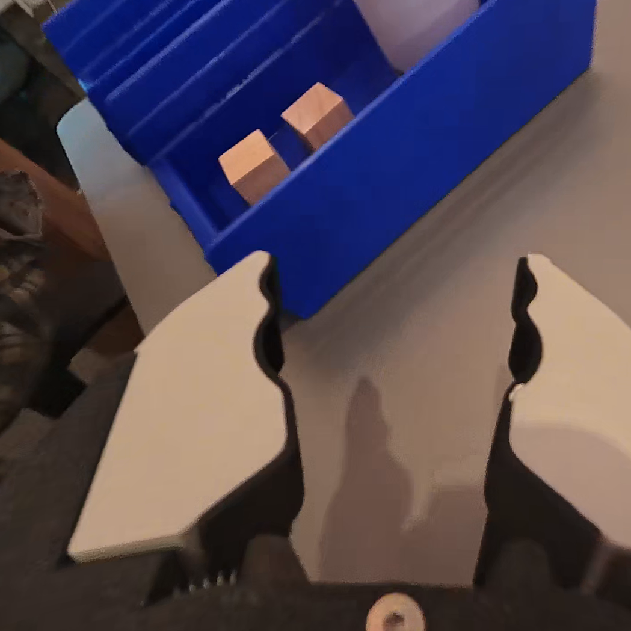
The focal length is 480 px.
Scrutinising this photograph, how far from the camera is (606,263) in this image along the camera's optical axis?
0.781ft

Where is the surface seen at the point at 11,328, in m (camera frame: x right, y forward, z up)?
(-0.247, 0.461, -0.008)

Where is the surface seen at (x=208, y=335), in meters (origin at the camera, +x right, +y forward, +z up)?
(-0.019, 0.099, -0.003)

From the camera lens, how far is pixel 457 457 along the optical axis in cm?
23.7

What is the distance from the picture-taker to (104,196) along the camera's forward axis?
0.53m

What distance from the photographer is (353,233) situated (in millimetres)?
287

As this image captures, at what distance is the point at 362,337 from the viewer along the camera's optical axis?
298 mm

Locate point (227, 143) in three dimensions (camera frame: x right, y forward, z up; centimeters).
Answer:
(-7.1, 42.7, 14.9)

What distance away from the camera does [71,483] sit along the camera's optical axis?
0.245 feet

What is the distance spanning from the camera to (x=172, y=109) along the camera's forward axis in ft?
1.28

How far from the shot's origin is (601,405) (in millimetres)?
74

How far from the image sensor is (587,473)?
0.06 m
